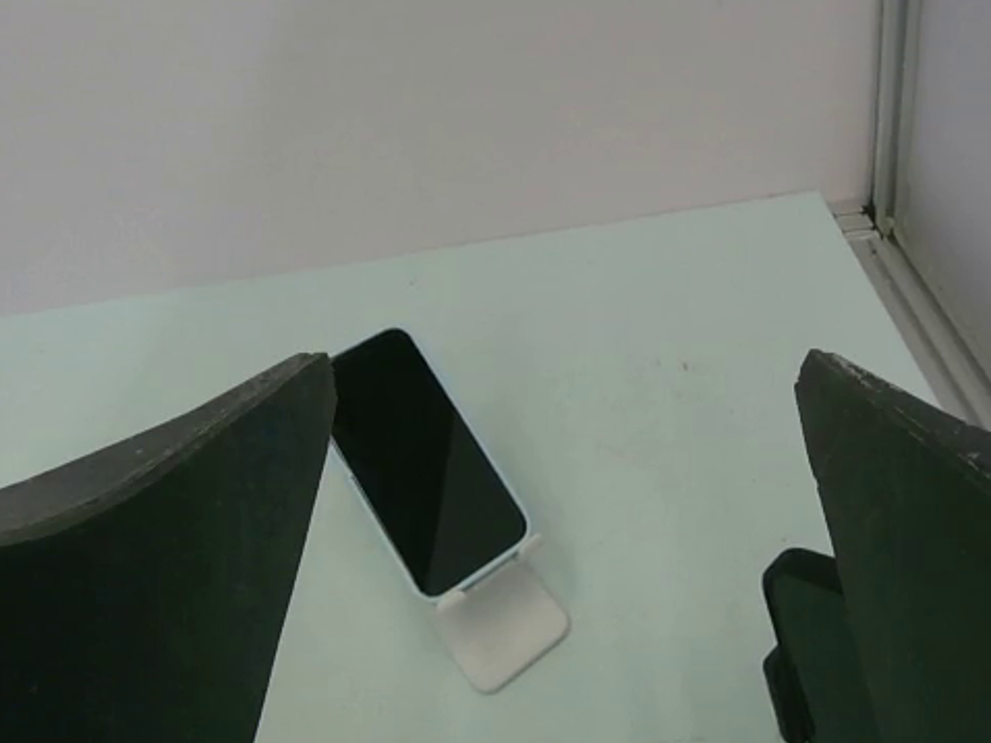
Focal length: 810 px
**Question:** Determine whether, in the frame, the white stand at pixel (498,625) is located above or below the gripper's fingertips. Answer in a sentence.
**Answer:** The white stand at pixel (498,625) appears below the gripper's fingertips in the frame.

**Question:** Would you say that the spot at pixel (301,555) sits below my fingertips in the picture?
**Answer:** Yes.

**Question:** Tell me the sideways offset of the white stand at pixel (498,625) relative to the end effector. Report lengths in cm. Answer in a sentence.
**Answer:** The left/right gap between the gripper fingers and the white stand at pixel (498,625) measures 4.1 cm to the left.

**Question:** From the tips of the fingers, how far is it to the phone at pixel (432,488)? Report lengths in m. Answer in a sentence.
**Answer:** Measured from the fingertips, the phone at pixel (432,488) is 0.320 m away.

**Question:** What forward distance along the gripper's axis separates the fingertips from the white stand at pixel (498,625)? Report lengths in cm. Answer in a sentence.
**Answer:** The approach depth from the fingertips to the white stand at pixel (498,625) is about 6.3 cm.

